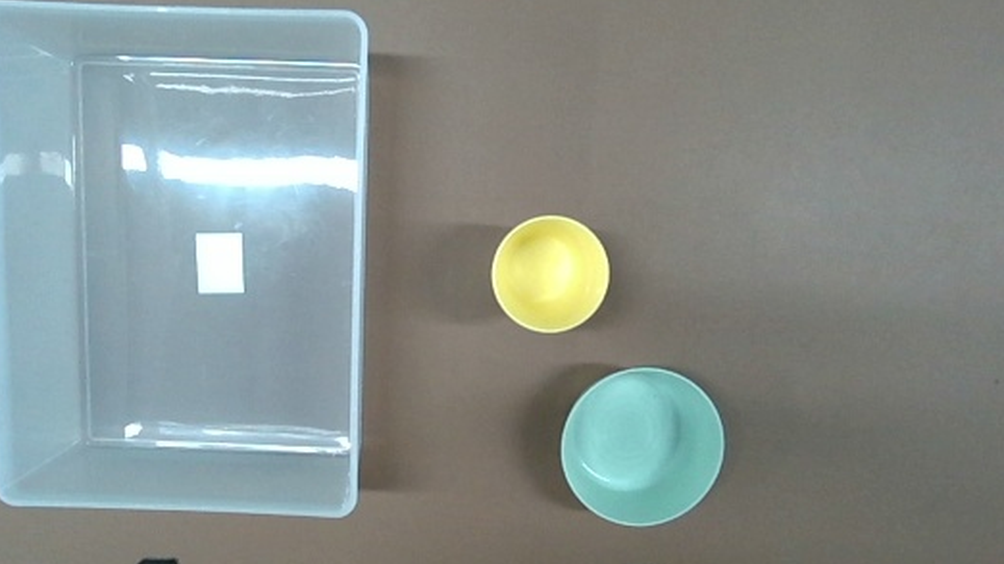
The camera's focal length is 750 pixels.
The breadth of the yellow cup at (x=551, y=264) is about 8.3 centimetres.
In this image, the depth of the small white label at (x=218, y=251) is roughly 56.7 centimetres.
